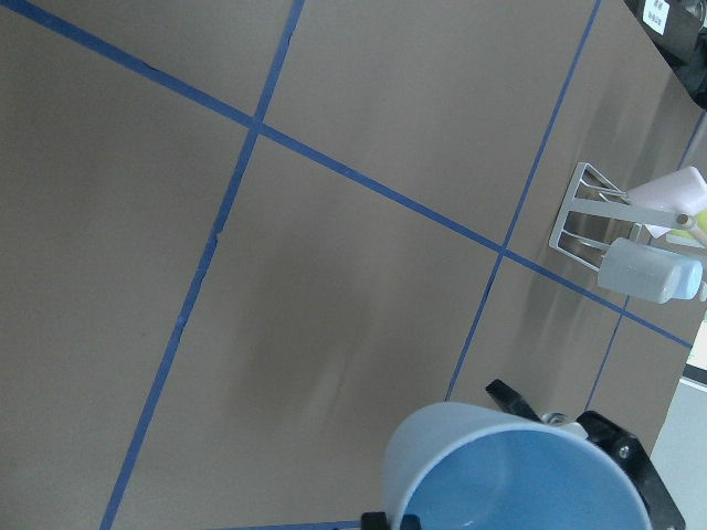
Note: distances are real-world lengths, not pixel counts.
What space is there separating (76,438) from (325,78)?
383 millimetres

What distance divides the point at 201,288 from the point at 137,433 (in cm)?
14.0

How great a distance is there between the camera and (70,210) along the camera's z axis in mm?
384

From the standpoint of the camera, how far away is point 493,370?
74.9cm

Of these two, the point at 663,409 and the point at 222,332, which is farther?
the point at 663,409

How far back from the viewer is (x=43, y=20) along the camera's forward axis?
348 mm

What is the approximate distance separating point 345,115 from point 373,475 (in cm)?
43.8

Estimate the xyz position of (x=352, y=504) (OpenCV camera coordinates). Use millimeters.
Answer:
(-2, 293, 638)

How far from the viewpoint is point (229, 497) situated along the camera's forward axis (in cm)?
52.7

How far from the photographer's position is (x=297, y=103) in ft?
1.551

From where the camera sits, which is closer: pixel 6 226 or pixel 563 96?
pixel 6 226

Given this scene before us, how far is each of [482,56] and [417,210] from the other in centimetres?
19.3

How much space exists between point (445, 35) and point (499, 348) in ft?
1.408

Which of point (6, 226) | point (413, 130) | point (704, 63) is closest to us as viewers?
point (6, 226)

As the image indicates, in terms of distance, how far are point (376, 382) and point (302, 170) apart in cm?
27.2

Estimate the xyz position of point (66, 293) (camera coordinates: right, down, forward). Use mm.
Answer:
(-221, 19, 396)

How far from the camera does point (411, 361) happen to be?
2.110 ft

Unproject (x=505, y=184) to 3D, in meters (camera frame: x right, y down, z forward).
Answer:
(0.197, -0.109, 0.671)

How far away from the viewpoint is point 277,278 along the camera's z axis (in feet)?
1.649

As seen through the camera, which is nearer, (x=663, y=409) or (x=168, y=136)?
(x=168, y=136)

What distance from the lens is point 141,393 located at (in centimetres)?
44.9

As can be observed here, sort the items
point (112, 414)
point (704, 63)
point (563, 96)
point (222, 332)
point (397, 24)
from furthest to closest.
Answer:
point (704, 63), point (563, 96), point (397, 24), point (222, 332), point (112, 414)

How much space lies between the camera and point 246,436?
52.4 cm
